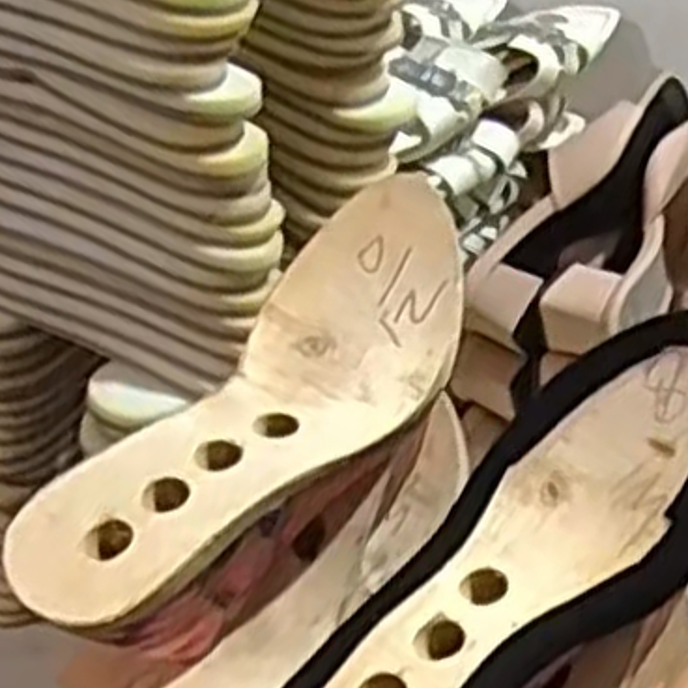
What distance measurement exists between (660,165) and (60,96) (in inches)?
17.94

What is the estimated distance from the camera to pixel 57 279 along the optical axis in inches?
25.86

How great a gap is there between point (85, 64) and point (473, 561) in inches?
11.36

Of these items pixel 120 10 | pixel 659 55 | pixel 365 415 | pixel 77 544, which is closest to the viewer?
pixel 77 544

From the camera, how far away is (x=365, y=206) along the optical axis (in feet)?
1.803

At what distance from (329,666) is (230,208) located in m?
0.250

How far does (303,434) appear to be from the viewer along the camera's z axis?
0.495 m

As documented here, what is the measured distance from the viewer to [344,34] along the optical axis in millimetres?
609

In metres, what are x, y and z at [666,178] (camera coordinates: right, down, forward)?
(0.222, -0.114, 0.883)

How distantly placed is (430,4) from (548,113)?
0.128 meters

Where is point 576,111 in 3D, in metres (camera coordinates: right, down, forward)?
(0.178, -0.178, 0.977)

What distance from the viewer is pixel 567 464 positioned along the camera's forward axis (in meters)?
0.466

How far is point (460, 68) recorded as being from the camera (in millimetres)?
869

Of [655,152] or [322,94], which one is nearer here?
[322,94]

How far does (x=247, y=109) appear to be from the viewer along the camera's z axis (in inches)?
22.89

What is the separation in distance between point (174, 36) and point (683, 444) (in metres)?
0.272

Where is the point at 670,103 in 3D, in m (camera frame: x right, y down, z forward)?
(0.237, -0.174, 0.926)

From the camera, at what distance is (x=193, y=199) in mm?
597

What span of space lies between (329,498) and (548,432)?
0.322ft

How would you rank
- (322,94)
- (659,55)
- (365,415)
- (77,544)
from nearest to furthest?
(77,544), (365,415), (322,94), (659,55)

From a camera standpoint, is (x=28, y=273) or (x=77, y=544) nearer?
(x=77, y=544)

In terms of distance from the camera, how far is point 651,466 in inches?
17.84
